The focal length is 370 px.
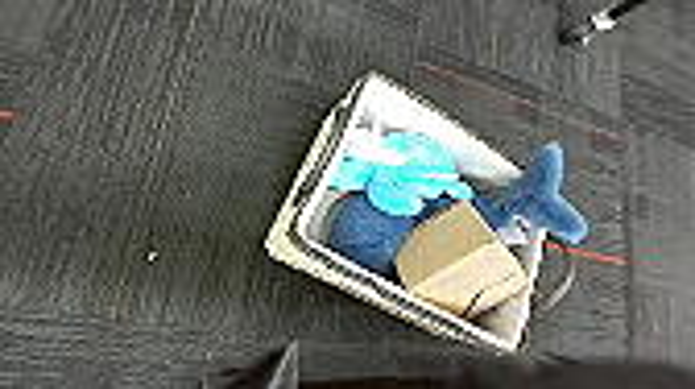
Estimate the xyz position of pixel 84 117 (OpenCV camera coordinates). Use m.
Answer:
(-0.380, -0.128, 0.544)

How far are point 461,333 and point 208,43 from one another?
0.620 m

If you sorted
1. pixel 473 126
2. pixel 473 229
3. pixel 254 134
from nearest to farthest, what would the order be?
pixel 473 229
pixel 254 134
pixel 473 126

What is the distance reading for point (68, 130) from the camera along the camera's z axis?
0.534 m

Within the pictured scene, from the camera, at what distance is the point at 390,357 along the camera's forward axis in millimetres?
658

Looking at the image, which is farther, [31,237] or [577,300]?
[577,300]

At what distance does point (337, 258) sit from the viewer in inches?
18.52

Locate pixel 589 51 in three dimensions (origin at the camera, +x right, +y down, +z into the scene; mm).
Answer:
(659, -409, 984)

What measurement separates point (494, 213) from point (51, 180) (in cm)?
66.3

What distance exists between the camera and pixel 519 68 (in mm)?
882

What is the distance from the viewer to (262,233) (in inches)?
24.00

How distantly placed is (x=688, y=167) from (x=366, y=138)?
1070 millimetres

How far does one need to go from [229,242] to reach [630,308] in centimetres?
94.0

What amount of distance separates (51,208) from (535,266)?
0.713 meters

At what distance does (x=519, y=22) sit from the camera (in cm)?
90.8

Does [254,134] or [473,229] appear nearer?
[473,229]

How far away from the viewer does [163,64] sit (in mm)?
596

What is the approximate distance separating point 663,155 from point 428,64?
76.4cm

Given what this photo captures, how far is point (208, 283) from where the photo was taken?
569 mm

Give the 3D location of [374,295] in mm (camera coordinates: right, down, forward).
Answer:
(47, 135, 552)

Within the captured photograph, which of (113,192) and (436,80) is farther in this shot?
(436,80)

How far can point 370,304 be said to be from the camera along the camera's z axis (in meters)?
0.659

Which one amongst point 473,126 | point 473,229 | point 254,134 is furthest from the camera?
point 473,126
